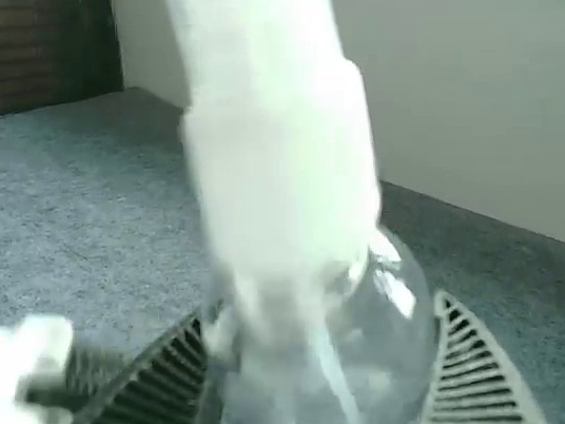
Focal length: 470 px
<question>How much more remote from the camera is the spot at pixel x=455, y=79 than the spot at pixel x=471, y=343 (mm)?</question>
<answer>443 millimeters</answer>
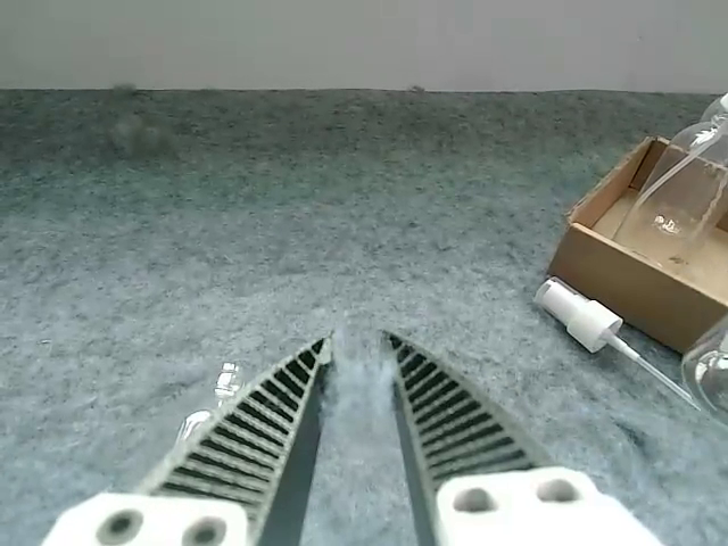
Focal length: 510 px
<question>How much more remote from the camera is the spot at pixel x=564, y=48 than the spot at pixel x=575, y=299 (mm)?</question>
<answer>222 millimeters</answer>
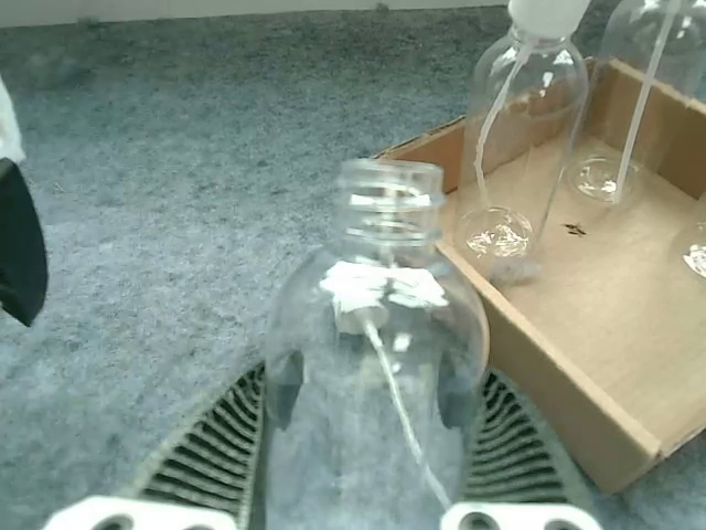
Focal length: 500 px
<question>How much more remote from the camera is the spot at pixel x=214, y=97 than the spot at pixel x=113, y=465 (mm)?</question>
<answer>154 millimeters</answer>
